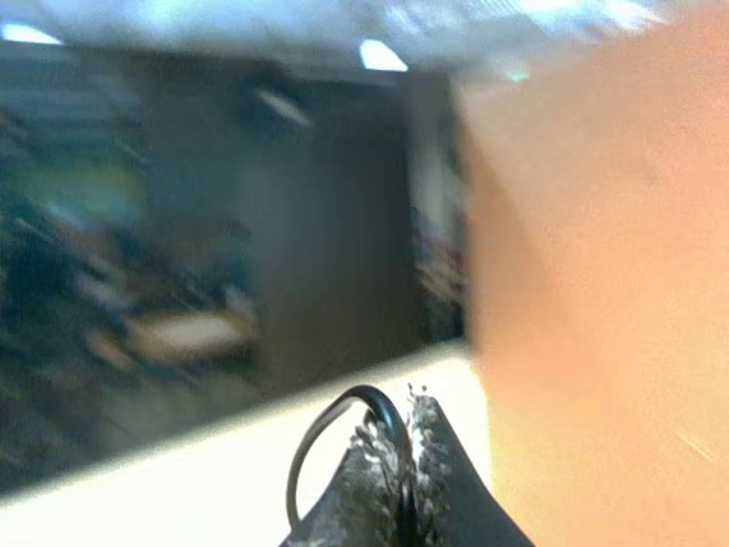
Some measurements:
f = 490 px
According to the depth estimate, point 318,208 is 2.53m from the camera.
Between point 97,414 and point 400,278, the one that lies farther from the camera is point 400,278.
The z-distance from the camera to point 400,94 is 2.76m.
